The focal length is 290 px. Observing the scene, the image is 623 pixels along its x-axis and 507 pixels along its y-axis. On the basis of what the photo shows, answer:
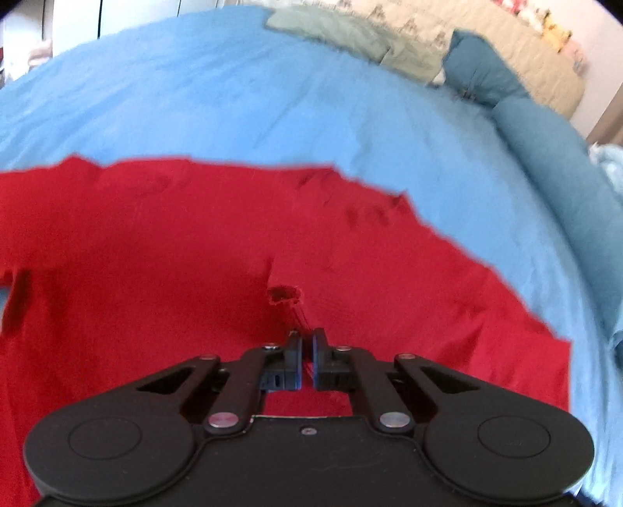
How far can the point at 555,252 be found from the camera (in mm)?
363

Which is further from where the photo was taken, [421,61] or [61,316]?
[421,61]

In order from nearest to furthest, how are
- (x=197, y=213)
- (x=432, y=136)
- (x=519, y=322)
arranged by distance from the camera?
(x=197, y=213), (x=519, y=322), (x=432, y=136)

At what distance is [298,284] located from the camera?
0.195 metres

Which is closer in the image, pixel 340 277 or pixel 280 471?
pixel 280 471

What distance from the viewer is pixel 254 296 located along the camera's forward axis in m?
0.182

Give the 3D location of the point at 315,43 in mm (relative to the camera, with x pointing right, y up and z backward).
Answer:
(23, 726, -719)

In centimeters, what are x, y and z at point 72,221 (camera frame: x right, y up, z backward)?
(-18.1, 3.7, -16.5)

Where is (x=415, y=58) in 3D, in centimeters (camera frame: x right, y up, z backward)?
(37.2, 73.4, -75.3)

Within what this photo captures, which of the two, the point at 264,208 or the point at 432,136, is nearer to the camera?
the point at 264,208

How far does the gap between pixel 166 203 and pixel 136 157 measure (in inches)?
3.03

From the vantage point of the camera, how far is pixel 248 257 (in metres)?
0.197

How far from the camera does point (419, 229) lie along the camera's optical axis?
0.886ft

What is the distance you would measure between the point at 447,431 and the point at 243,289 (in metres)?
0.151

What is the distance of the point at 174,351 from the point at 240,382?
0.291 feet

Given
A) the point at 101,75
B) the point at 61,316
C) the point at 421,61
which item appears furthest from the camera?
the point at 421,61

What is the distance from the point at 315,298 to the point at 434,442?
145 mm

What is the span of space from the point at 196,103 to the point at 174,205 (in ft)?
0.640

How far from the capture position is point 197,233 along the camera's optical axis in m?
0.195

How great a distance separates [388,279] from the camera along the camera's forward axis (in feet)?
0.728

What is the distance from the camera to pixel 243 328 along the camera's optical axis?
0.168 meters

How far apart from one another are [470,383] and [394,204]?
239 millimetres

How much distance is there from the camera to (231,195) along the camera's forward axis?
226 millimetres
